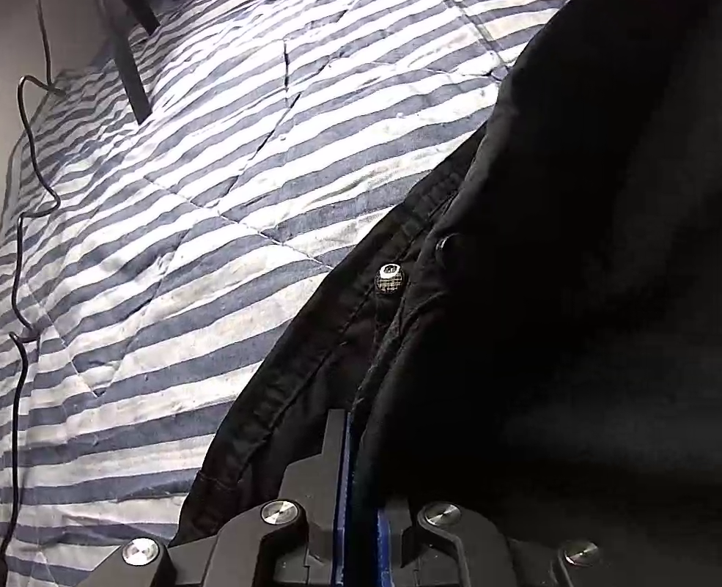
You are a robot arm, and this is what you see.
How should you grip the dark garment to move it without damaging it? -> Pinch a fold of the fabric gently but firmly, keeping clear of the metal fastener, and lift slowly.
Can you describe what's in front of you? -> A black garment with a metal fastener fills the right side of the view, lying against a quilted cover with white and blue-grey stripes. A thin dark cable runs down the left edge, and my gripper's jaws are at the bottom, next to the garment.
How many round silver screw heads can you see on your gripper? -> There are four round silver screw heads on my gripper.
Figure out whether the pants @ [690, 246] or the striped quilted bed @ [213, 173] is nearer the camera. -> the pants
